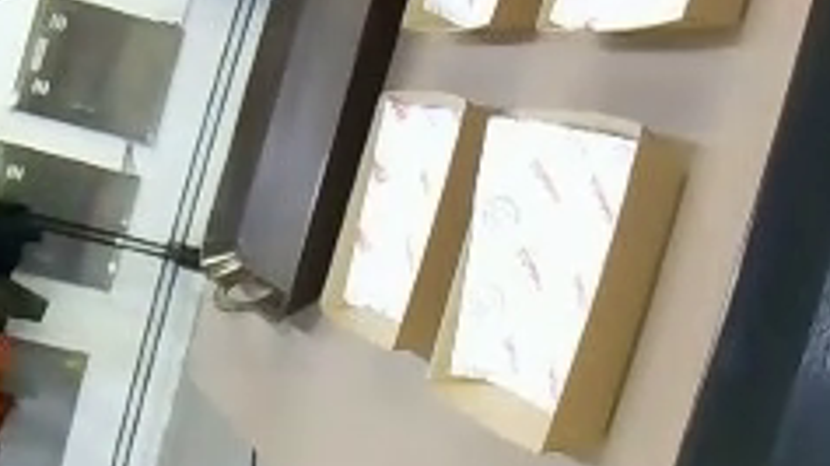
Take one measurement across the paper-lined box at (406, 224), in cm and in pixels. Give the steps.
True size ≈ 14.8 cm
Edges: (373, 343), (442, 96)
Size in pixels = √((442 - 373)² + (343 - 96)²) = 256 px
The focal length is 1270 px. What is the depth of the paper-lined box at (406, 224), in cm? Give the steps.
Depth = focal length × true size / size in pixels = 1270 × 14.8 / 256 = 73.4 cm
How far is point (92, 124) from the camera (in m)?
4.095
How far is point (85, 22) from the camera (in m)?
3.988
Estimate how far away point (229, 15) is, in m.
4.153
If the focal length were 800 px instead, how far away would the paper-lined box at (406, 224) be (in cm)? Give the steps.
Depth = focal length × true size / size in pixels = 800 × 14.8 / 256 = 46.2 cm
